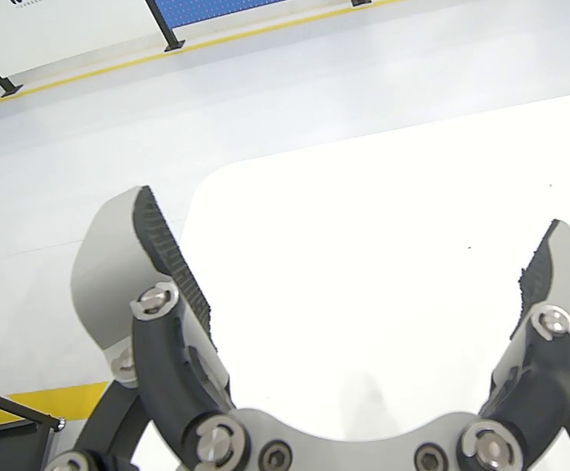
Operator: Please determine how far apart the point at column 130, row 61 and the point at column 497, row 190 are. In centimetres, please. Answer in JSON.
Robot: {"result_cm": 311.3}
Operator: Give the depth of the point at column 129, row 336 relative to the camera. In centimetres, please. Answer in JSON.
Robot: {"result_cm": 9.8}
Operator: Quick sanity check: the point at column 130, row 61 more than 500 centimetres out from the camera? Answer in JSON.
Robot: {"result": false}
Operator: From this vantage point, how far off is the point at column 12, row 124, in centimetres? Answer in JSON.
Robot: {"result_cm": 267.6}
